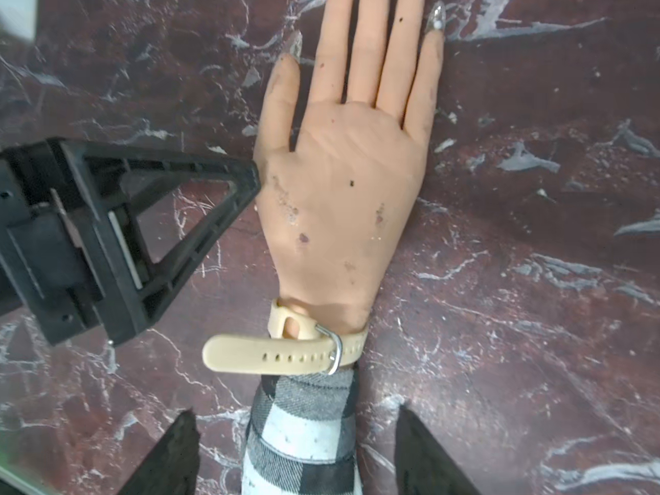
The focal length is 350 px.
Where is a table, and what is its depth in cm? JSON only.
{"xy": [608, 247], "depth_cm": 16.4}
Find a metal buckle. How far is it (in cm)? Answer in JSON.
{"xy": [334, 352], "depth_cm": 15.9}
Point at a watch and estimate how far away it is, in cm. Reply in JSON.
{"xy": [286, 352], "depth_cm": 14.5}
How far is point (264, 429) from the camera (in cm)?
16.8
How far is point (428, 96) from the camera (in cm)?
17.2
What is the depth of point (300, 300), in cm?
17.0
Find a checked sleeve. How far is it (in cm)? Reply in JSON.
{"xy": [306, 459], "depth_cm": 16.0}
